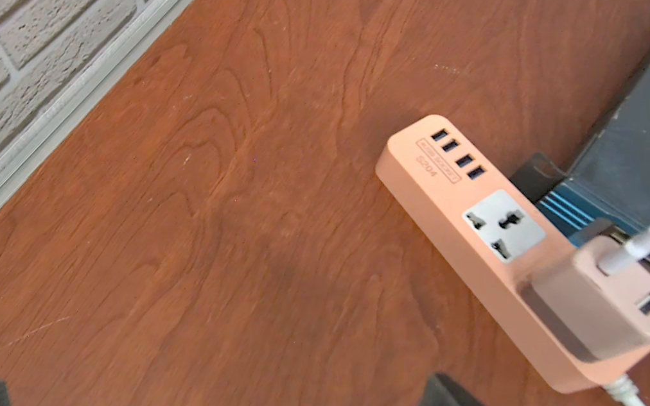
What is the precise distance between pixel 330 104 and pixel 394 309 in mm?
148

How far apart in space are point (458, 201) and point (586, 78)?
185mm

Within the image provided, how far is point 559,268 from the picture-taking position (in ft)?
0.787

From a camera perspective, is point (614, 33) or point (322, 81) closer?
point (322, 81)

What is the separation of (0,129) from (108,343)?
19.9 cm

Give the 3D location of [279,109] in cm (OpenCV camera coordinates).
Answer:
(-3.7, -6.9, 33.6)

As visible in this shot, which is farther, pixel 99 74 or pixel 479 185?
pixel 99 74

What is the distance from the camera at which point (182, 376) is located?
0.818 feet

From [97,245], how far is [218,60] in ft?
0.574

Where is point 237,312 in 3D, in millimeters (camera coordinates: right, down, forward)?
(-55, 62, 268)

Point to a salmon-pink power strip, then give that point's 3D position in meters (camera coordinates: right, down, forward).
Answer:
(501, 242), at (0.095, 0.019, 0.282)

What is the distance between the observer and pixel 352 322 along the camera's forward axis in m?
0.277

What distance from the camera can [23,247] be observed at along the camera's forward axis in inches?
10.26

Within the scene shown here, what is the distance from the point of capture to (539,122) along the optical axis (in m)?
0.362

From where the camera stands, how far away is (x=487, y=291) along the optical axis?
0.286 meters

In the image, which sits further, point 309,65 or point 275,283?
point 309,65

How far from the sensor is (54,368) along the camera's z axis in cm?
23.8

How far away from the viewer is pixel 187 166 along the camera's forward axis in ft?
0.997
